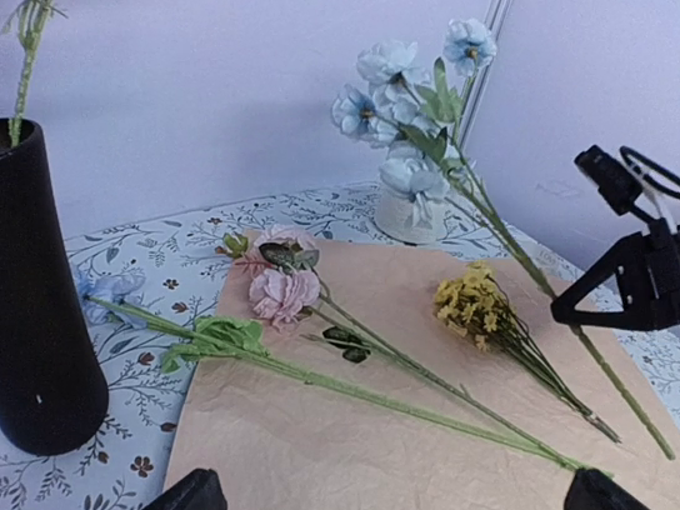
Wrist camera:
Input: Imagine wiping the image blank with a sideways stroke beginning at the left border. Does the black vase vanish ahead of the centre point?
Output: Yes
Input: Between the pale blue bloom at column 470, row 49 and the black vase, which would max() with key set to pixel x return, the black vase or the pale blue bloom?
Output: The pale blue bloom
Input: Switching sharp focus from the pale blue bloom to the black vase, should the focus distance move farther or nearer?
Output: Nearer
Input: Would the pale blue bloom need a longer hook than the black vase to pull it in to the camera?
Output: Yes
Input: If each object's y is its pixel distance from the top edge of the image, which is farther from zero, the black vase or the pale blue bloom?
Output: The black vase
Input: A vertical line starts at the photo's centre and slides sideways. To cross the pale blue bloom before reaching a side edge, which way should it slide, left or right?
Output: Right
